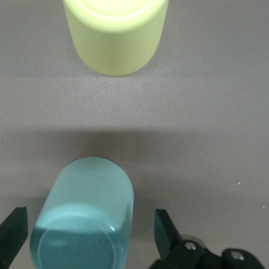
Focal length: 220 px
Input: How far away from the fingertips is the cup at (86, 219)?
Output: 1.9 inches, roughly.
